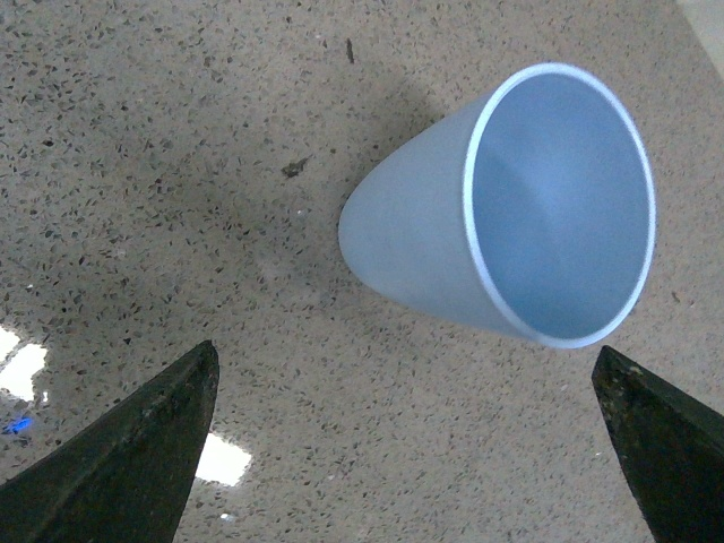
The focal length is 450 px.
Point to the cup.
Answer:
(498, 214)

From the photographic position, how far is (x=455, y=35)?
0.239 meters

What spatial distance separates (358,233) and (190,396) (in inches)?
3.98

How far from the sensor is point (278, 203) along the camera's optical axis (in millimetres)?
191

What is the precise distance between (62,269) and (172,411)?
4.20 inches

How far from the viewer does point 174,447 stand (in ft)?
0.266

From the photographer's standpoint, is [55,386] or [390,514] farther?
[390,514]

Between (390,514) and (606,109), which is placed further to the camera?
(390,514)

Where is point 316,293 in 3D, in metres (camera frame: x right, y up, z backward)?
(-0.020, -0.007, -0.199)

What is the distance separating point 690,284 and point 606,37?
0.631 ft

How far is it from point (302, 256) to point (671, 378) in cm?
29.6

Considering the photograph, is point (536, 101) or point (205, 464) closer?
point (536, 101)

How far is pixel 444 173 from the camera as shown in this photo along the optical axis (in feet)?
0.380

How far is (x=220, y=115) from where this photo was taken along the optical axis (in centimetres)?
18.0

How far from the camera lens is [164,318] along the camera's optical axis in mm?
170

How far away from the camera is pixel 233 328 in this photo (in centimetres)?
18.2

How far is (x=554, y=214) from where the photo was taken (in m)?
0.166

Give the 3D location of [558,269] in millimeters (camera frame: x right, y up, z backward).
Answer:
(69, 3, -158)
